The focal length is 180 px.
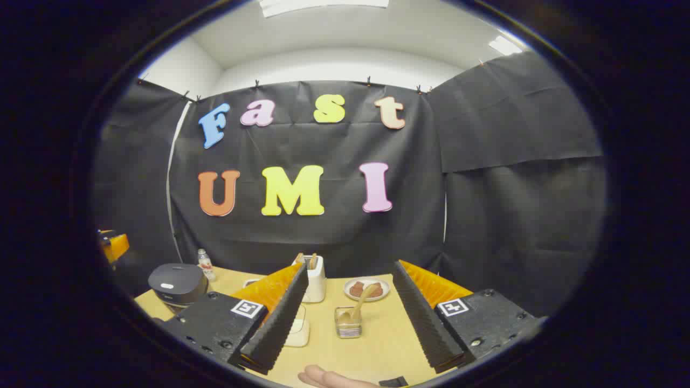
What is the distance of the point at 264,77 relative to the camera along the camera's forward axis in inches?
34.15

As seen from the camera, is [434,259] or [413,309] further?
[434,259]

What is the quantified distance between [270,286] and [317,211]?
0.83 meters

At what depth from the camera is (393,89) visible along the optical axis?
97.0 centimetres

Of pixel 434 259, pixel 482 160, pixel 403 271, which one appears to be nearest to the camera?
pixel 403 271

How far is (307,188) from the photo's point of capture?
923mm

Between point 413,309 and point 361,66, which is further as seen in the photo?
point 361,66

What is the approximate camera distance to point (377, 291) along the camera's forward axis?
2.039 ft

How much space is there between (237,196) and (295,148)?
1.490 feet

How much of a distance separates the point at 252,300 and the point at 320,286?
0.59m

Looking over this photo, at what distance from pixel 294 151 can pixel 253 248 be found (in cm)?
67.1

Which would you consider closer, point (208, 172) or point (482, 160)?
point (482, 160)

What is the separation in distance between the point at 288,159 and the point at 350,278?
0.79 m

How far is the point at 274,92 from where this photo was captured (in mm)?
882

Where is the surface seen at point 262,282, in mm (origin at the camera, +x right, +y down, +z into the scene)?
(-59, 69, 100)

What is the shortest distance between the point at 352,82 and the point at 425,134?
641 mm

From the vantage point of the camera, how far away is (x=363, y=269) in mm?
920

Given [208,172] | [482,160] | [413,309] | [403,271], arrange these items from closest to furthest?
[413,309] → [403,271] → [482,160] → [208,172]

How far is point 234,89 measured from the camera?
831 mm

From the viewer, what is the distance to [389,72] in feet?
3.37

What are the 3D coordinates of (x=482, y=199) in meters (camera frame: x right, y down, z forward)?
(0.710, 0.012, 0.681)

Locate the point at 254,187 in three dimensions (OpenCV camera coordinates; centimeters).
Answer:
(-50.3, -6.5, 87.7)

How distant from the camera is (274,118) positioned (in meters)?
0.89
